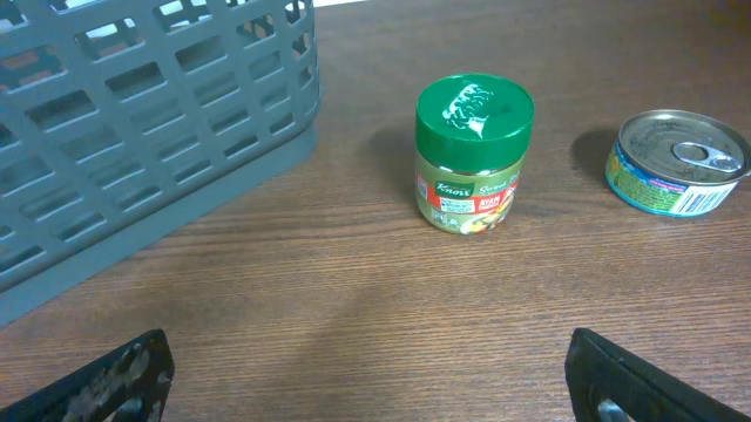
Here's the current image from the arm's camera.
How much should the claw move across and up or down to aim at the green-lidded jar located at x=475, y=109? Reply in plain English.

Correction is 58 mm to the right and 33 mm up.

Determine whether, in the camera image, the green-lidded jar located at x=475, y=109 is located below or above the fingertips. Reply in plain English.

In the camera image, the green-lidded jar located at x=475, y=109 is above the fingertips.

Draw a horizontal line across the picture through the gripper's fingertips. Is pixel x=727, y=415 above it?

No.

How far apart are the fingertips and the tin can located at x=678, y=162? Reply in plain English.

The gap is 258 mm.

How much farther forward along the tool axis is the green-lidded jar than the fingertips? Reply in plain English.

149 mm.

